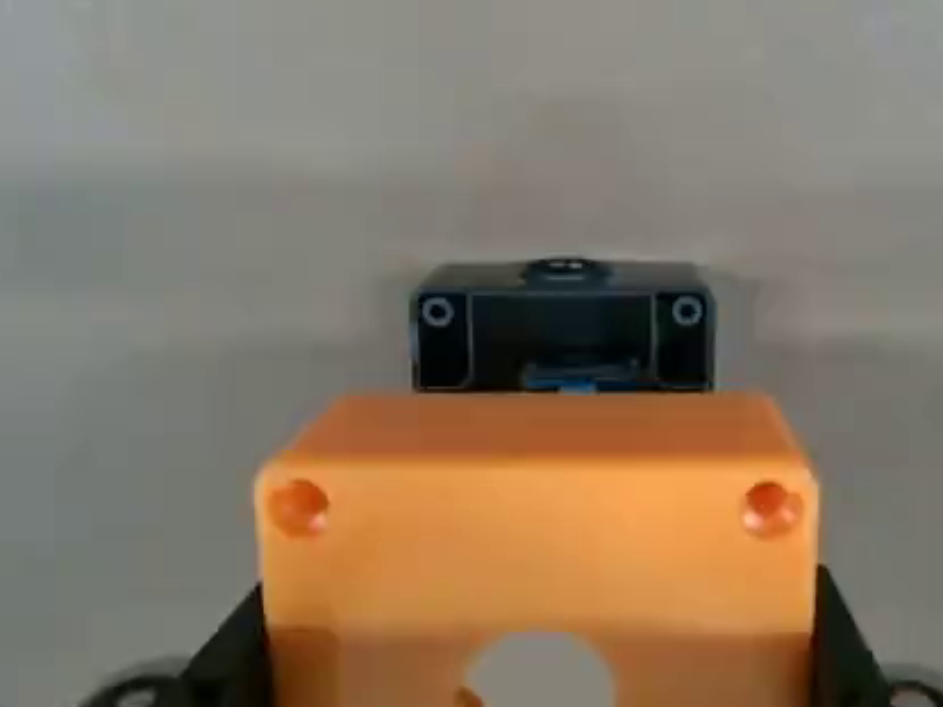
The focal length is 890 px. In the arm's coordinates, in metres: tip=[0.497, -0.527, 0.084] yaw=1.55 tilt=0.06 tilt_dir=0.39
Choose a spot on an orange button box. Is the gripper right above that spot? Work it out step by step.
Orange button box: pixel (537, 560)
Spot straight below the gripper: (570, 427)
Gap right in the image ≈ 0.000 m
Gap up in the image ≈ 0.022 m, after correcting for the viewing angle (in raw pixels, the point is below the landing spot)
Image right, in the arm's axes = (cos(yaw), sin(yaw)) = (cos(1.55), sin(1.55)) = (0.021, 1.000)
Image up, in the arm's axes = (-sin(yaw), cos(yaw)) = (-1.000, 0.021)
Move = gap right × image right + gap up × image up = 0.000 × (0.021, 1.000) + 0.022 × (-1.000, 0.021) = (-0.022, 0.000) m
New position = tip + move = (0.497, -0.527) + (-0.022, 0.000) = (0.475, -0.527) m
Length of the move = √((-0.022)² + 0.000²) = 0.022 m
Lined up (within 0.02 m)? 0.022 ≥ 0.02, so no
